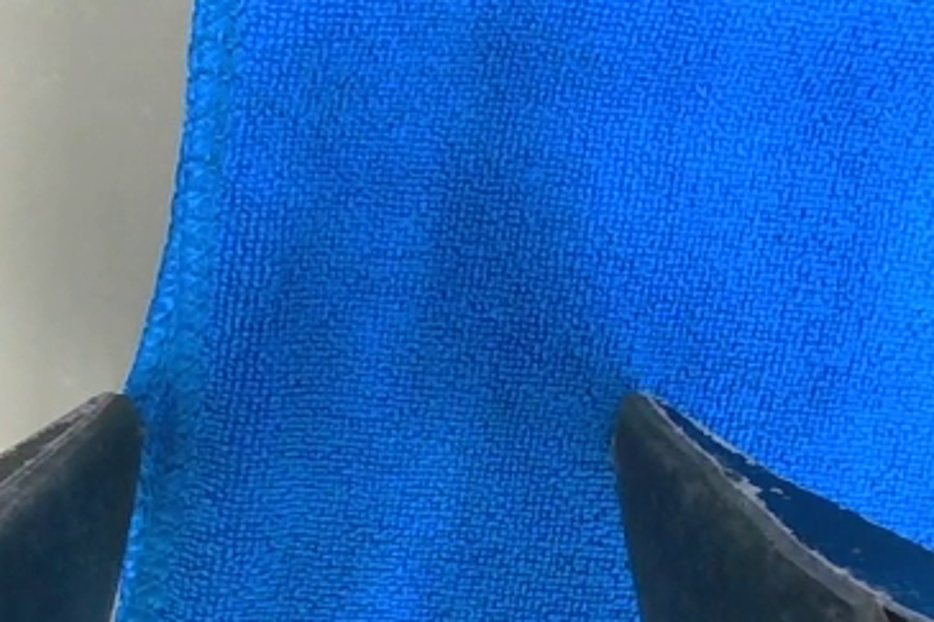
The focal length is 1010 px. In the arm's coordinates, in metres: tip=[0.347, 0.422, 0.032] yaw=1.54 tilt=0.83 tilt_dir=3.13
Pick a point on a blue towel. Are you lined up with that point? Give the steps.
Blue towel: pixel (827, 157)
Going straight down, the gripper lands at: (374, 415)
Gap right in the image ≈ 0.066 m
Gap up in the image ≈ 0.039 m
Image right, in the arm's axes = (cos(yaw), sin(yaw)) = (cos(1.54), sin(1.54)) = (0.031, 1.000)
Image up, in the arm's axes = (-sin(yaw), cos(yaw)) = (-1.000, 0.031)
Move = gap right · image right + gap up · image up = 0.066 · (0.031, 1.000) + 0.039 · (-1.000, 0.031) = (-0.037, 0.067) m
Target = tip + move = (0.347, 0.422) + (-0.037, 0.067) = (0.310, 0.489) m
Length of the move = √((-0.037)² + 0.067²) = 0.077 m
Lined up (within 0.02 m)? 0.077 ≥ 0.02, so no
